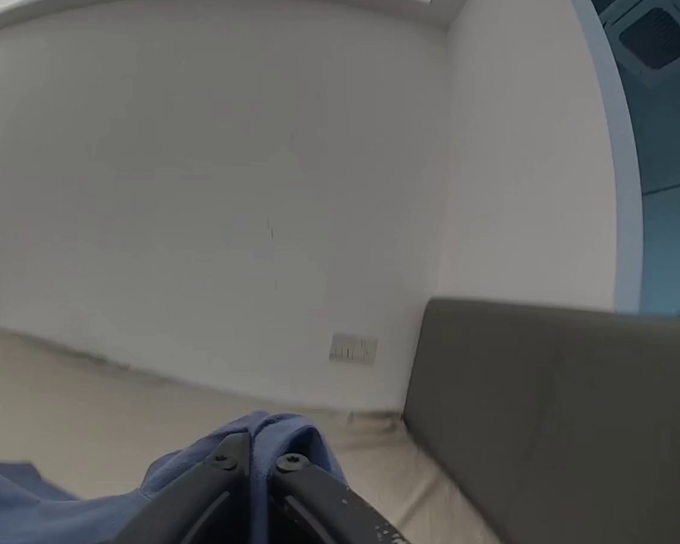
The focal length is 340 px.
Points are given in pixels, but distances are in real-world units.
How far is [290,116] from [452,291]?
3.025 ft

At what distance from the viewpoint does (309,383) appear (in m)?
1.237

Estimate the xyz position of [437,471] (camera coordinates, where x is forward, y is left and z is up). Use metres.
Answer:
(0.833, -0.300, -0.550)

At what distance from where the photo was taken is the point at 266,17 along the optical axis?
1288mm

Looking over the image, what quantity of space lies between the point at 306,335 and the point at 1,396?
1.047 m

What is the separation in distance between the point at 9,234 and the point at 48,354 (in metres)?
0.650

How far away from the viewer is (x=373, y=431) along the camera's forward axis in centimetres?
108.2

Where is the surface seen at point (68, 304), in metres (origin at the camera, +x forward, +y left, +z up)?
(1.084, 1.114, -0.125)

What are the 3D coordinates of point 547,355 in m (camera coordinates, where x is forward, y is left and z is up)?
(0.596, -0.422, -0.157)

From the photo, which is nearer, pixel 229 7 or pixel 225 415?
pixel 225 415

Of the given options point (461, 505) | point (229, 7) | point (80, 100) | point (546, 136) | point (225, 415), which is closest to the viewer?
point (461, 505)

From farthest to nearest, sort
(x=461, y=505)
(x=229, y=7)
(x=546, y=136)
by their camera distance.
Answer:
(x=229, y=7) > (x=546, y=136) > (x=461, y=505)

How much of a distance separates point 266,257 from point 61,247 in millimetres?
903

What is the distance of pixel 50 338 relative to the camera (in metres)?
1.058

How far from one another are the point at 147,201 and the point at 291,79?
791 mm

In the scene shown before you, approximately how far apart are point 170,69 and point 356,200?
1.010 meters

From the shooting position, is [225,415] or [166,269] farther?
[166,269]

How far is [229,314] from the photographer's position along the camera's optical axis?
1.200 meters

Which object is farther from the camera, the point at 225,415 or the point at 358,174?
the point at 358,174

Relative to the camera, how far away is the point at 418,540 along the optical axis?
0.519m

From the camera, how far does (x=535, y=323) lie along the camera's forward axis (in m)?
0.657

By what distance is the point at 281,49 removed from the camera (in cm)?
129.0

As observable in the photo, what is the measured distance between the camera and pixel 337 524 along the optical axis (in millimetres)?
60
